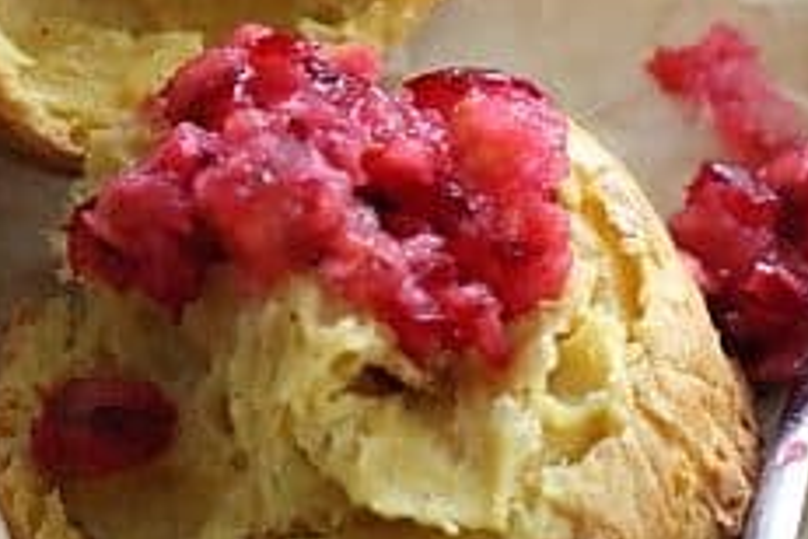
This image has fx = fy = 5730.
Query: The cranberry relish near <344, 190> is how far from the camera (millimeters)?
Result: Depth: 546 millimeters.
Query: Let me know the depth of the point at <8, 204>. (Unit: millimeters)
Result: Its depth is about 600 millimeters.
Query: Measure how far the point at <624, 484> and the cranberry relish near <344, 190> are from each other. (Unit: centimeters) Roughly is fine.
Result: About 4 centimeters.
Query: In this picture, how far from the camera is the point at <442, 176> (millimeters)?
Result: The point at <442, 176> sits about 549 millimeters away.
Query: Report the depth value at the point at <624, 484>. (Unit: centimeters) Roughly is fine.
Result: Somewhere near 55 centimeters.
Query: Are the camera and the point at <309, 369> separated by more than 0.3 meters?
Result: yep
